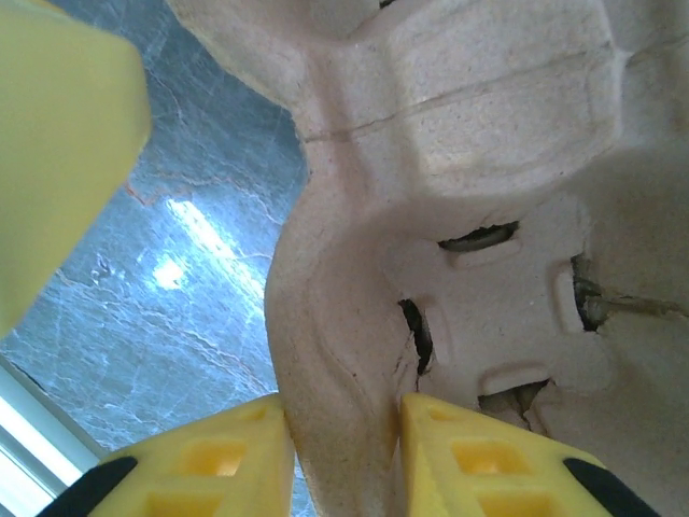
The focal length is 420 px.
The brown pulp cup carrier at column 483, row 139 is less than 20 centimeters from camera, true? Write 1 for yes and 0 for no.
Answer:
1
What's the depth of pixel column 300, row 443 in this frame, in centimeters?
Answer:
8 centimeters
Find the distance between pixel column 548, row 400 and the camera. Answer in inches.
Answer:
4 inches
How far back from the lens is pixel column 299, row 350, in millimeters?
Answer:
73 millimeters
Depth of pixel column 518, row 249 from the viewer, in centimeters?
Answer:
10 centimeters
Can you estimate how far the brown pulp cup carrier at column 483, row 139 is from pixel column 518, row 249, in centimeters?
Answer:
4 centimeters
